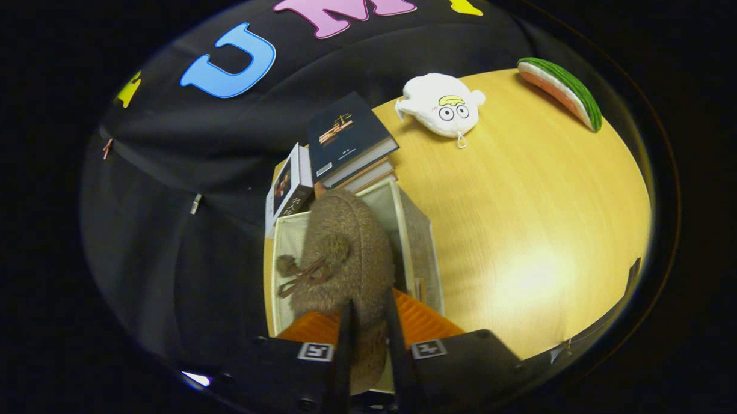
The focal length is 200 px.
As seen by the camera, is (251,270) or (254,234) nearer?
(251,270)

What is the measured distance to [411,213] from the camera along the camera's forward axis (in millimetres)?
218

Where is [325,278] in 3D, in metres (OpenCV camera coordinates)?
(-0.031, 0.058, 0.129)

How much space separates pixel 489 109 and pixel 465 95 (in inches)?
4.63

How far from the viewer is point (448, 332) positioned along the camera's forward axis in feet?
0.24

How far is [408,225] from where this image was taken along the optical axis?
0.625 feet

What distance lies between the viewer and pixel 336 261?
0.448 feet

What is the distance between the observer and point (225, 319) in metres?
0.57

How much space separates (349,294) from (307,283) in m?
0.03

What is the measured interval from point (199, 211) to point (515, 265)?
3.869ft

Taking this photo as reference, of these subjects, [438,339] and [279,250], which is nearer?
[438,339]

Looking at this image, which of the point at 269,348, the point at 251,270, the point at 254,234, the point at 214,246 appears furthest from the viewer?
the point at 254,234

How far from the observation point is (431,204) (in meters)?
0.36

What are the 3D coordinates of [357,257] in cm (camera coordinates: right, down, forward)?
(-0.8, 4.2, 13.7)

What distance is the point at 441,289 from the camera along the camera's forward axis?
284 millimetres

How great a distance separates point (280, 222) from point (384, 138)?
0.23m

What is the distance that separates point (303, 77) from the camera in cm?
49.2
